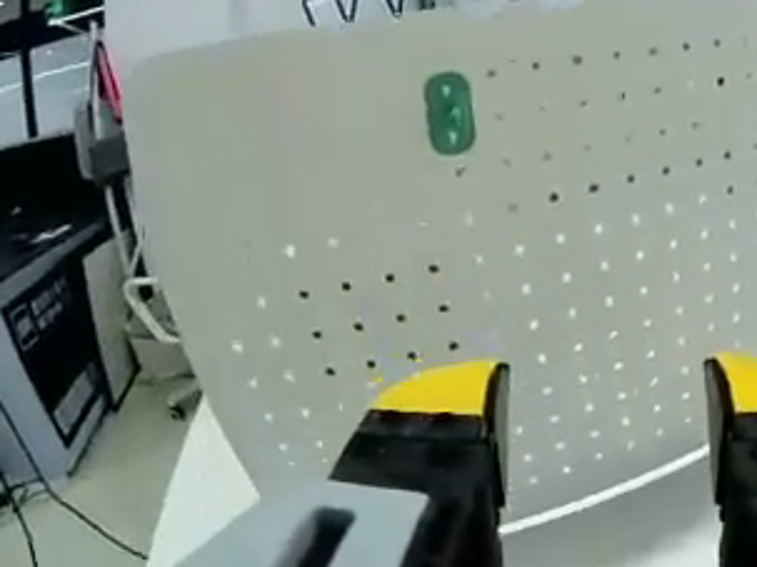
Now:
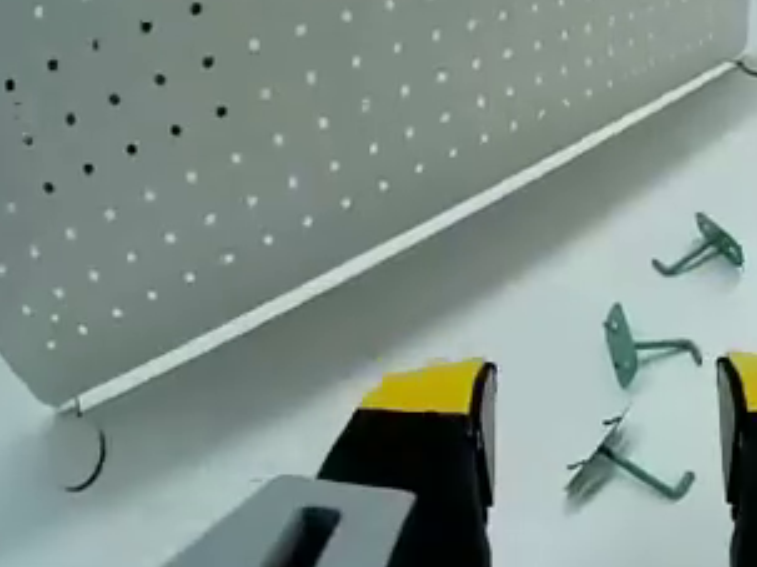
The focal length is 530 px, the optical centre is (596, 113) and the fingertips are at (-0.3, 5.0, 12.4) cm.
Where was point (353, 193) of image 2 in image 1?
[569, 440]
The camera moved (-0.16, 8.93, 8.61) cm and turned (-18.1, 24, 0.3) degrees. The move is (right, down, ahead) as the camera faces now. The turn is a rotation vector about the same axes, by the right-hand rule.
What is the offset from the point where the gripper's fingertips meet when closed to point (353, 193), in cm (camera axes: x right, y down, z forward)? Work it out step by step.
Match in image 1: (569, 440)
Lens distortion: too large to triangulate
Depth by eye ≈ 27.9 cm
Right of the camera ≈ -13.9 cm
Down from the camera ≈ 4.6 cm
From the fingertips = (right, down, depth) − fingertips = (-13.9, 4.6, 27.9) − (-0.3, 5.0, 12.4) = (-13.6, -0.4, 15.5) cm
Is that point where the fingertips would close? no
